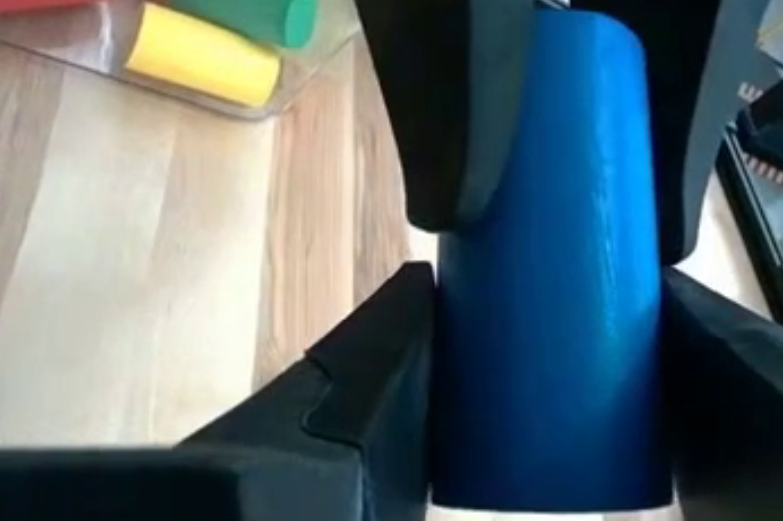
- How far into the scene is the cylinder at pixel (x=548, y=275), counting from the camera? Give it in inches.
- 3.4 inches
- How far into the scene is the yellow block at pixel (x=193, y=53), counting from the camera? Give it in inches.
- 12.3 inches
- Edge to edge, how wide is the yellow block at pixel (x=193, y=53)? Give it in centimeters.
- 2.8 centimeters
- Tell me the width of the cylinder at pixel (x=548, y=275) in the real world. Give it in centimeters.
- 2.8 centimeters
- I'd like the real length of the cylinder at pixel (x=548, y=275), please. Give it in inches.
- 2.4 inches
